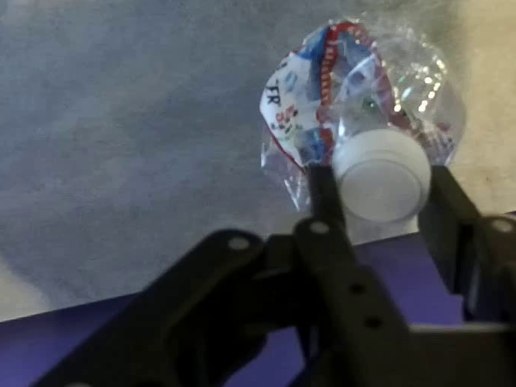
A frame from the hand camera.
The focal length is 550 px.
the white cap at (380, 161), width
About 2.6 cm.
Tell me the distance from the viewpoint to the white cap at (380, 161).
About 15.2 cm.
